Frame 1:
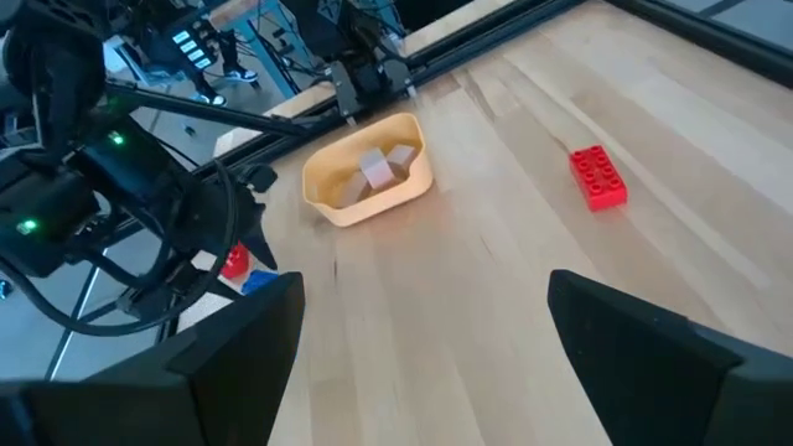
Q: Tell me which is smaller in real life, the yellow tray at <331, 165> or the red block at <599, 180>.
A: the red block
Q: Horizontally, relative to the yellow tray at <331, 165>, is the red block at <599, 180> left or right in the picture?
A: right
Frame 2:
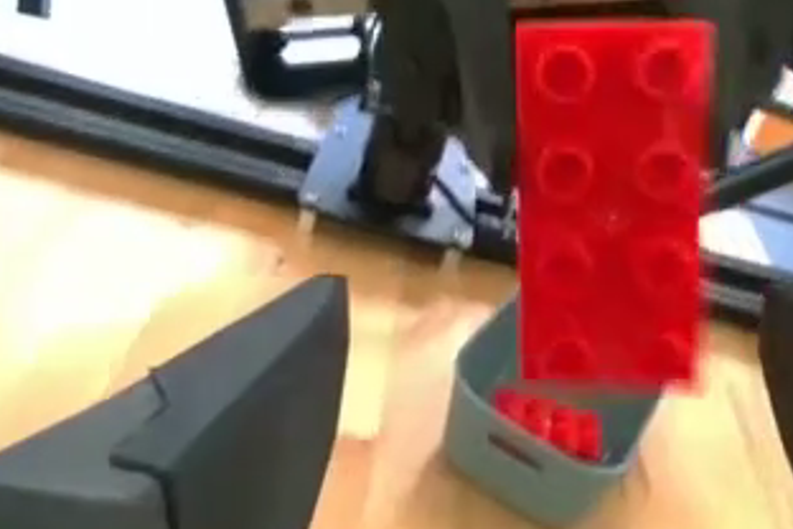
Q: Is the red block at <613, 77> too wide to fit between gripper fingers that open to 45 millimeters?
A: nope
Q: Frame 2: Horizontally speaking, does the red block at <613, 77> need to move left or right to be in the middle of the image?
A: left
